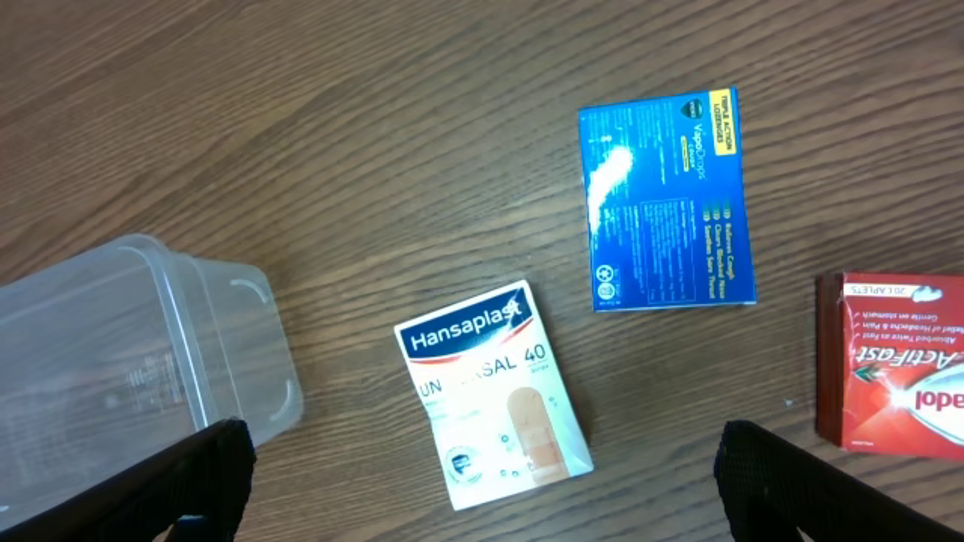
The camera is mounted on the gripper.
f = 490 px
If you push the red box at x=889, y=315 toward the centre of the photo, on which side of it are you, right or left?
right
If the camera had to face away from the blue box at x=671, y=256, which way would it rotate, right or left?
left
